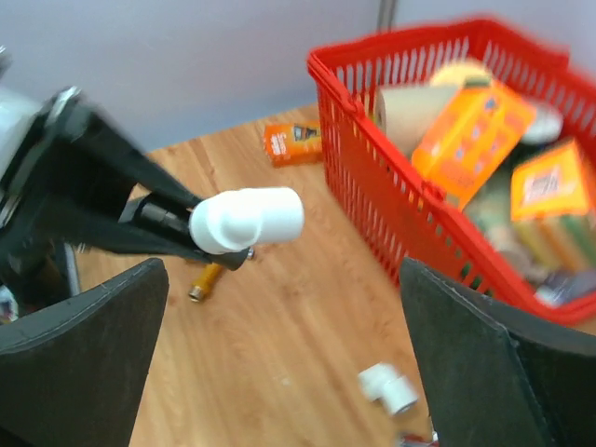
How deep is the white elbow fitting @ (x=387, y=386) relative to the fingertips, in the gripper's pointing direction? Roughly is fine. Write numbers in words.
Six centimetres.
Is the white elbow fitting @ (x=387, y=386) to the gripper's left or to its right?
Right.
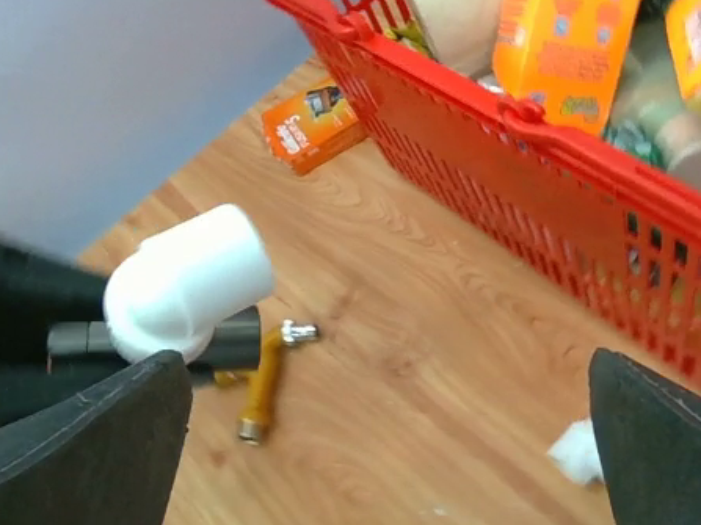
How deep is the white fitting @ (x=195, y=275) relative to the fingertips, in the gripper's pointing direction? Roughly is fine. Write numbers in words.
Five centimetres.
Is the white fitting @ (x=195, y=275) to the gripper's left or to its right?
Left.
